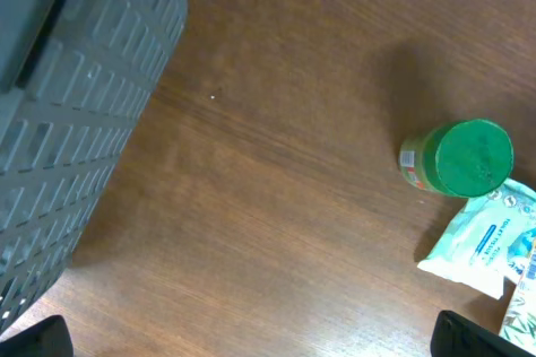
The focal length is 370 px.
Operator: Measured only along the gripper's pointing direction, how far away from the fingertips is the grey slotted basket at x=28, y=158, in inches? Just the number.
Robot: 3.8
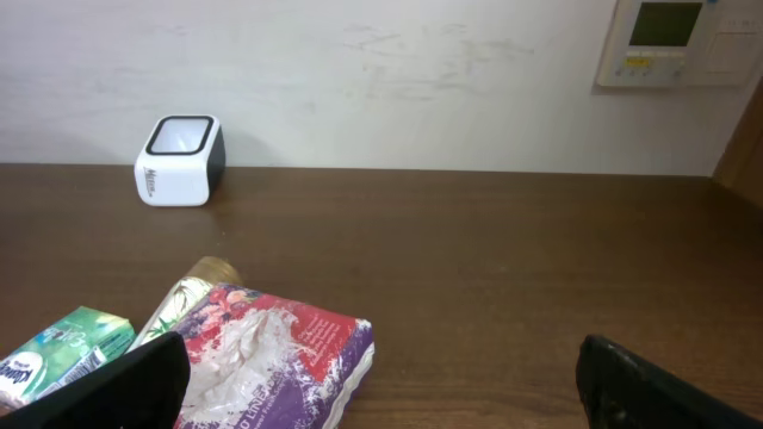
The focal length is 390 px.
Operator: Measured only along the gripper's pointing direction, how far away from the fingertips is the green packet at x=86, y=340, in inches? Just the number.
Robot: 5.4
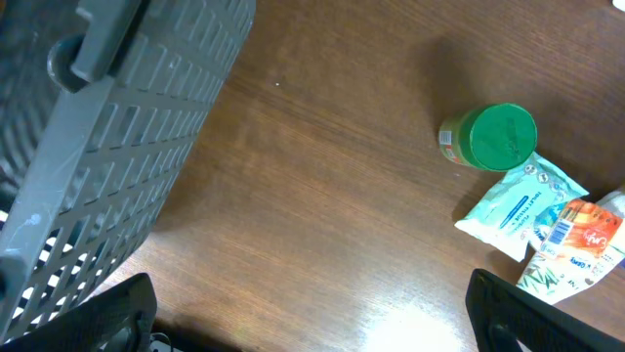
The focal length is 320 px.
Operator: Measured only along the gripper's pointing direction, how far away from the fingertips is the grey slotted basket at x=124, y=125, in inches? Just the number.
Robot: 3.9
